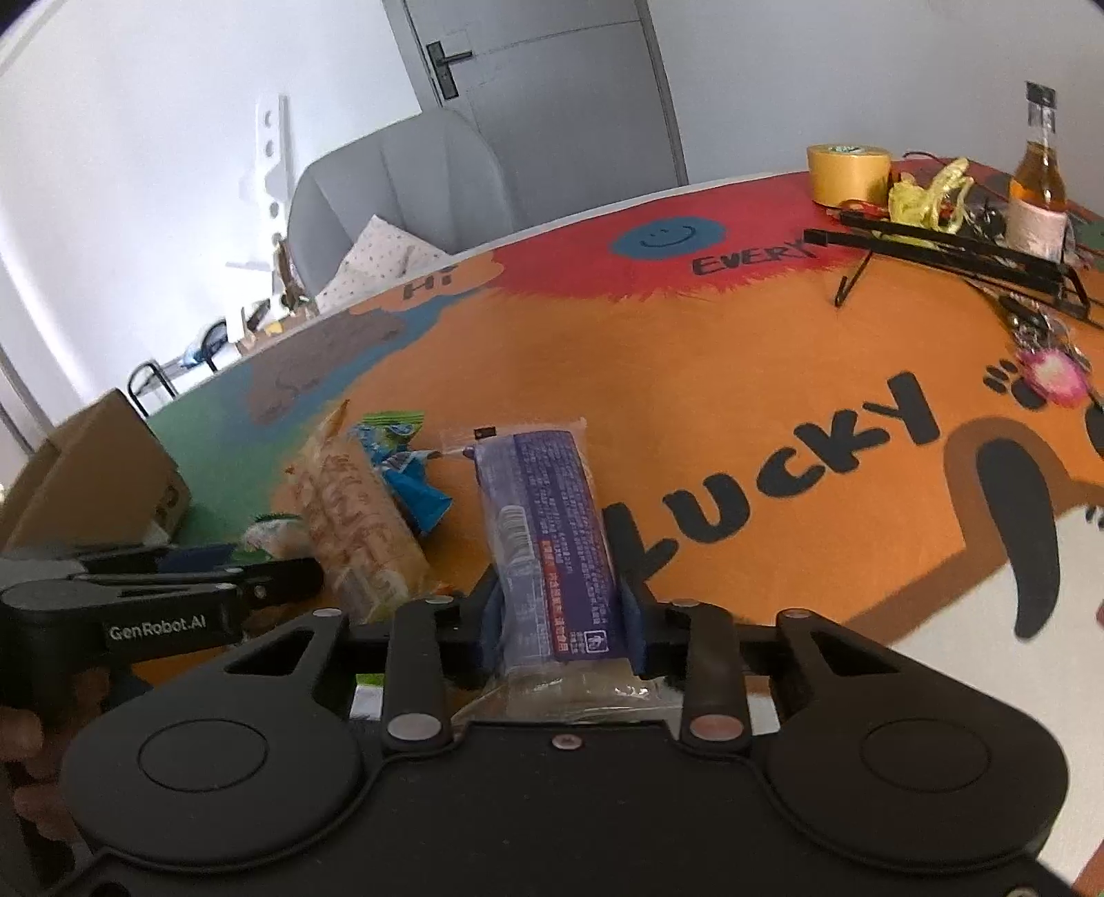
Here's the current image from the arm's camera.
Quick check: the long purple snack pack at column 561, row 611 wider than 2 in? no
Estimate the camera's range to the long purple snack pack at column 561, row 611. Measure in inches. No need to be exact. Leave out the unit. 5
